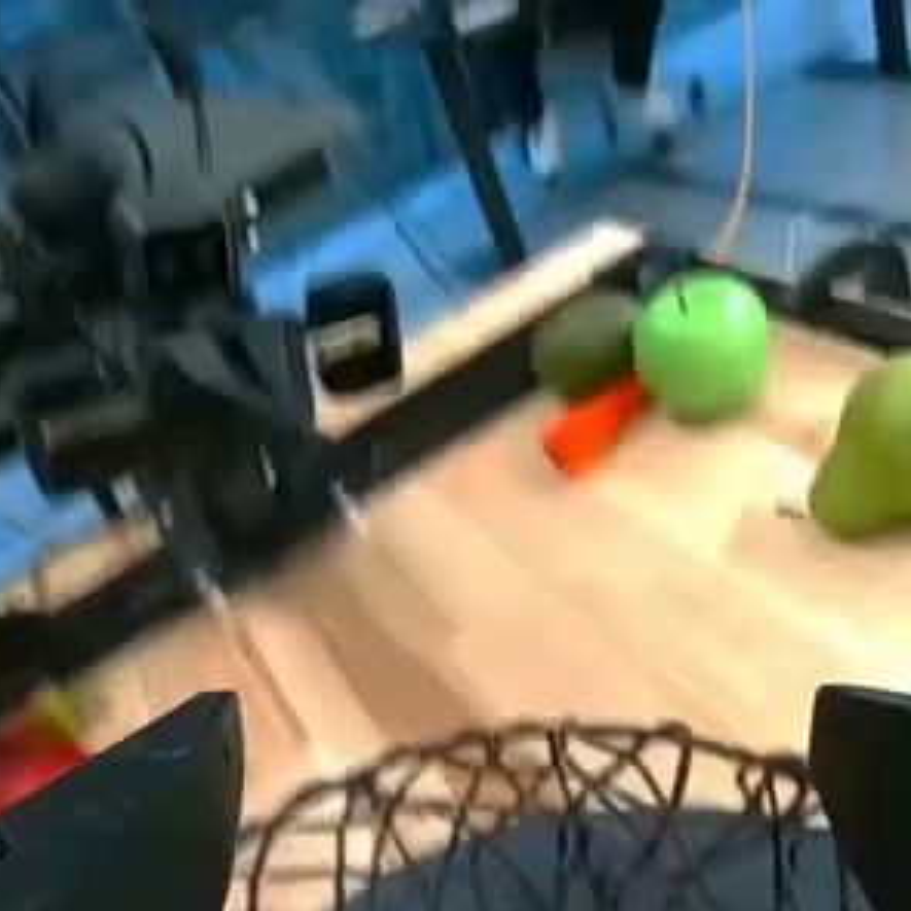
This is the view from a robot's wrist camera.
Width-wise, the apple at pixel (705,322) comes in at 0.077 meters.
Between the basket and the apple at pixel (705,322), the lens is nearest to the basket.
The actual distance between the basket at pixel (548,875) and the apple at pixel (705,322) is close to 0.337 meters.
